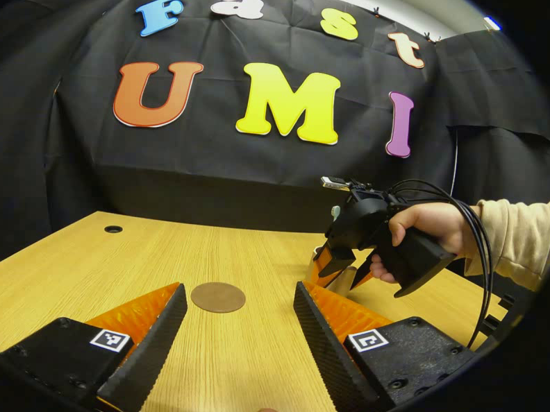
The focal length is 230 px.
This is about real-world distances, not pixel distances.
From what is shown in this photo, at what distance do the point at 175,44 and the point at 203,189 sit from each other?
610mm

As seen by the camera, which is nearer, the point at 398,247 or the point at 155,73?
the point at 398,247

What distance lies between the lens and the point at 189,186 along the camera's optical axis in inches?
24.28

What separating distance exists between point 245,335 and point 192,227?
1.449 feet

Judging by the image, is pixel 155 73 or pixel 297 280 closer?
pixel 297 280

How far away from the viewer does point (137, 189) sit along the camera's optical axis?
1.887 feet

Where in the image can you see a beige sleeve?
(512, 236)

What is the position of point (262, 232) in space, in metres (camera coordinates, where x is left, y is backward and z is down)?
(0.038, -0.681, 0.092)

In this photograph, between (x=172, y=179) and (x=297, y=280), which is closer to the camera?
(x=297, y=280)

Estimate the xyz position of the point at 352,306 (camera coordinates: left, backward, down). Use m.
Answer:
(-0.050, -0.119, 0.070)

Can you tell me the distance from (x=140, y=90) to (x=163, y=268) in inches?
24.07

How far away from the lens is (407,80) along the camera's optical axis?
28.12 inches

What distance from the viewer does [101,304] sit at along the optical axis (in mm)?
209

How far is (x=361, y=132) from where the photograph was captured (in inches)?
28.32

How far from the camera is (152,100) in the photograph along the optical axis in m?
0.538

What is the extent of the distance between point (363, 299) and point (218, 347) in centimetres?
28.3

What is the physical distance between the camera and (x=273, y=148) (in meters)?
0.663

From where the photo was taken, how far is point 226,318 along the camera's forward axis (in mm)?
271

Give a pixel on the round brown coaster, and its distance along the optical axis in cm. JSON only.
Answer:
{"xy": [217, 297], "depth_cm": 31.4}
